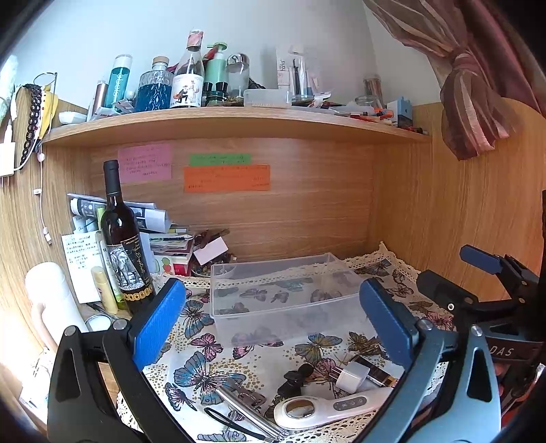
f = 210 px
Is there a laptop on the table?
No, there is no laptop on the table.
Of the spot at 160,364 and the butterfly cloth near 212,344, which sits deeper in the scene?
The farther one is the butterfly cloth near 212,344.
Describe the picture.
An open gripper with blue pads faces a cluttered wooden corner desk with a clear plastic bin on a patterned cloth, a dark bottle, colored paper notes and a shelf of bottles above.
The spot near 351,377 — depth? Use cm.
About 18.5 centimeters.
I want to know how far the spot at 434,204 is from the camera. Use cm.
About 36.1 centimeters.
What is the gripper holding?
The gripper isn't holding anything; its jaws are open.
